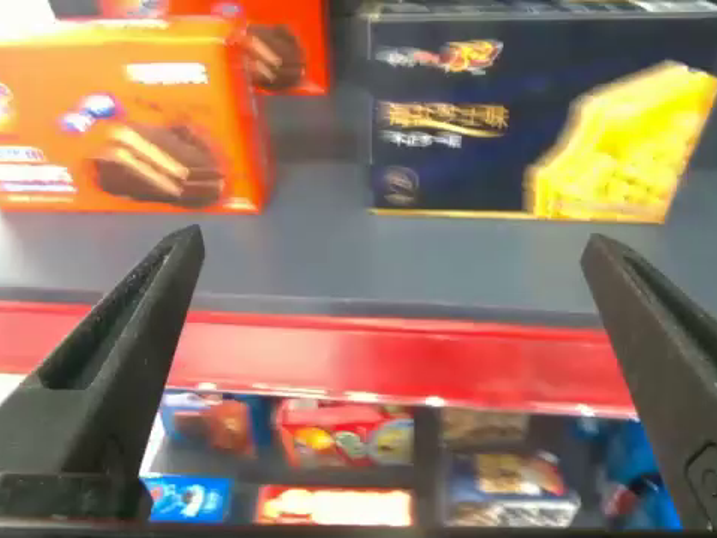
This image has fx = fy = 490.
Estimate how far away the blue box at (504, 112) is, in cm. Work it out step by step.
Real size ≈ 15.8 cm
Endpoints: (374, 112), (711, 112)
Size in the image = 711 - 374 = 337 px
Depth = focal length * real size / size in the image = 490 * 15.8 / 337 = 23.0 cm
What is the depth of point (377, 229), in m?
0.275
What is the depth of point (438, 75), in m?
0.226
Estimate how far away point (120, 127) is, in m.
0.262
